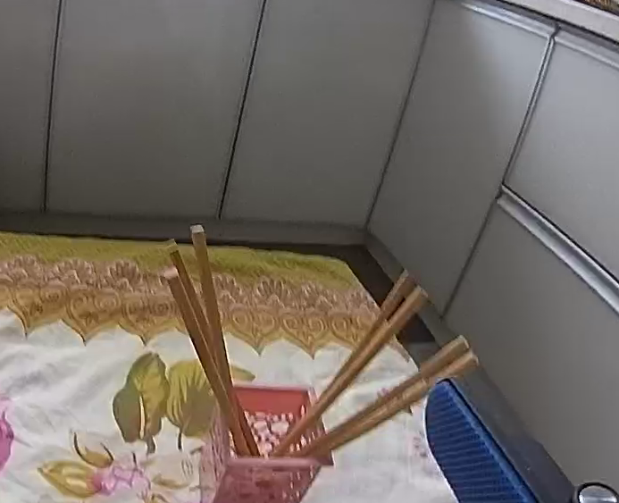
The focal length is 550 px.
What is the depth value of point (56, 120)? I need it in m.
approx. 1.003 metres

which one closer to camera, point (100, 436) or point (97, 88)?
point (100, 436)

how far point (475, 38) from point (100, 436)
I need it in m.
approx. 1.026 metres

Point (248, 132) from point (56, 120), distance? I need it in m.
approx. 0.415 metres

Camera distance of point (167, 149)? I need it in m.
approx. 1.138 metres

